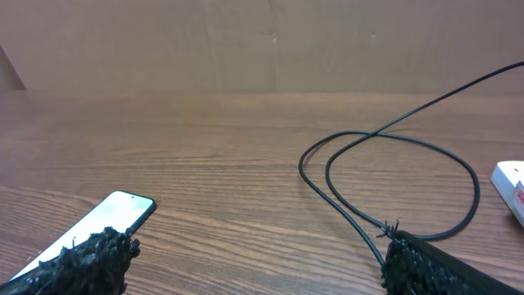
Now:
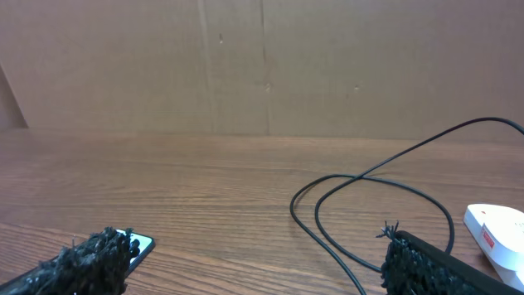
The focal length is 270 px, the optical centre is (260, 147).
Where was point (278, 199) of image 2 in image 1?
[286, 158]
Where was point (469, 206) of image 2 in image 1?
[499, 164]
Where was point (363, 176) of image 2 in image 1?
[378, 133]
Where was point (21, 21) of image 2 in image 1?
out of view
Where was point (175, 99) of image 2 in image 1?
[174, 55]
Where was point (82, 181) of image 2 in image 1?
[81, 142]
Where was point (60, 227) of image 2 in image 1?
[60, 189]
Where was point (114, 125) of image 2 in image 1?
[113, 85]
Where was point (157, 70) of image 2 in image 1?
[152, 22]
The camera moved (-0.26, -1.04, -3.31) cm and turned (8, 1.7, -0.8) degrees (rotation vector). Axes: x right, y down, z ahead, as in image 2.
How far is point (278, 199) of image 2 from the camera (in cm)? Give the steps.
In image 1: (286, 158)
Lens distortion: small
Without the rotation = (286, 158) rotated by (-8, -1.7, 0.8) degrees = (278, 196)
Shift in y = 196 - 199 = -3 px, too small to triangulate
Estimated depth ≈ 42.7 cm
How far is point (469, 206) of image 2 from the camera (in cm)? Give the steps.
In image 1: (499, 164)
Lens distortion: small
Without the rotation = (499, 164) rotated by (-8, -1.7, 0.8) degrees = (489, 205)
Shift in x = 489 - 469 = 20 px
Pixels from centre = 489 - 260 = 229 px
Depth = (focal length * move right - pixels from centre * move ahead) / shift = (270 * (-0.26) - 229 * (-3.31)) / 20 = (-70.2 - (-757.99)) / 20 = 687.79 / 20 = 34.4 cm
